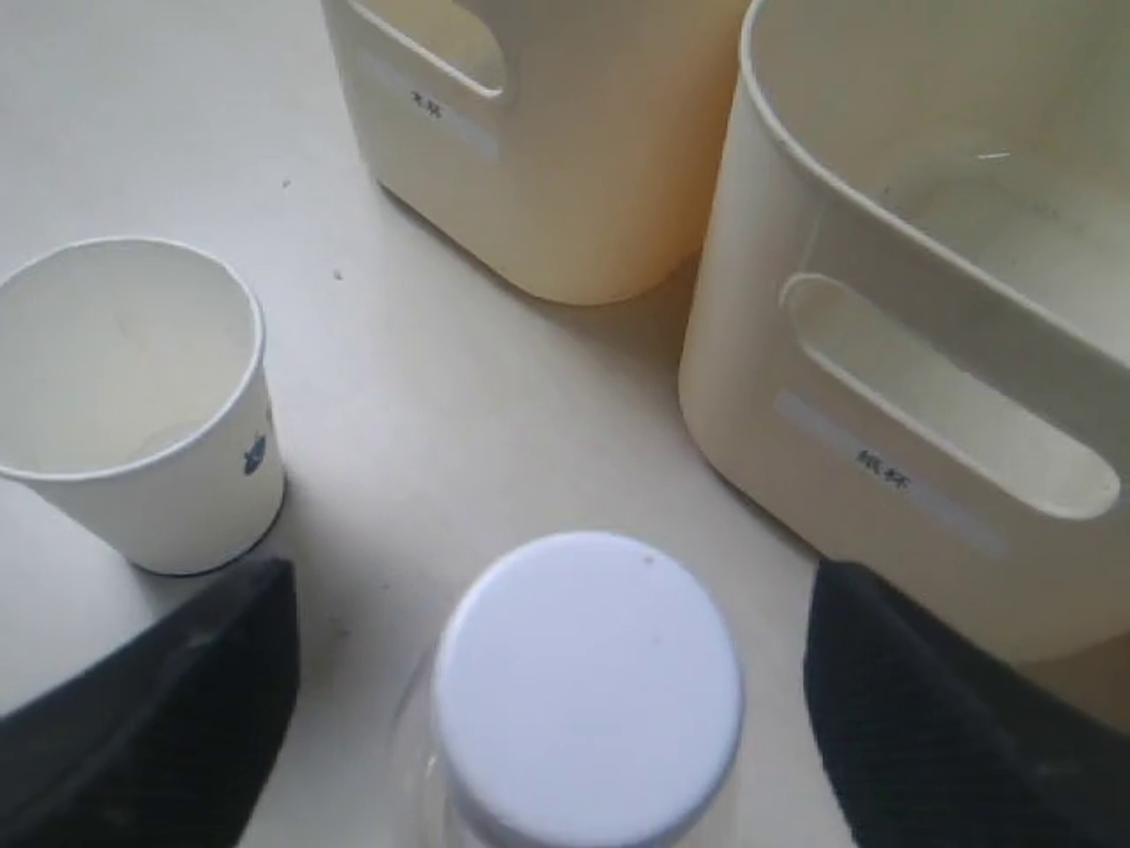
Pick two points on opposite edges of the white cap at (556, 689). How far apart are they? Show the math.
Physical span ≈ 3.8 cm
Edge pixels: (429, 689), (742, 689)
Apparent span = 742 − 429 = 313 px
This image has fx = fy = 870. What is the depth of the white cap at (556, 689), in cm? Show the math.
Depth = focal length × physical span / apparent span = 870 × 3.8 / 313 = 10.6 cm
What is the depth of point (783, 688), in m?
0.259
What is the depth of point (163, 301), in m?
0.249
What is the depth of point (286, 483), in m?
0.290
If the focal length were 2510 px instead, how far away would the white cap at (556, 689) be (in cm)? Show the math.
Depth = focal length × physical span / apparent span = 2510 × 3.8 / 313 = 30.5 cm
